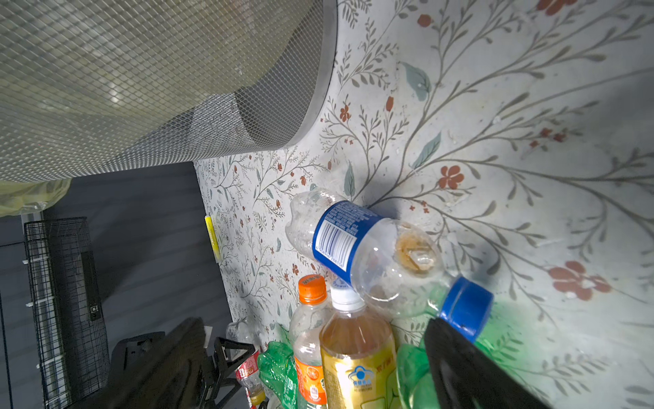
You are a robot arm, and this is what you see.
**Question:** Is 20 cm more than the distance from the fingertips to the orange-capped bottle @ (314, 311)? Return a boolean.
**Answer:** true

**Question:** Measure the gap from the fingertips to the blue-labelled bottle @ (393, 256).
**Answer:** I'd put it at 6.8 cm.

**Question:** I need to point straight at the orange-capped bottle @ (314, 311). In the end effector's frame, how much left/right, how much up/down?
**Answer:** Go 0.4 cm left and 11.8 cm down.

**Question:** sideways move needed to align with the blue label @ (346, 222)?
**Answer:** About 2.0 cm right.

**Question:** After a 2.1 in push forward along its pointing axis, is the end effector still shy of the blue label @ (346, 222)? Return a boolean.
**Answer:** true

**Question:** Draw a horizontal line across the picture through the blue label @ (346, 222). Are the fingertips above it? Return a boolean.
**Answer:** False.

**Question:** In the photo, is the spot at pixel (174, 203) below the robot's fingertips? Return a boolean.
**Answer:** False.

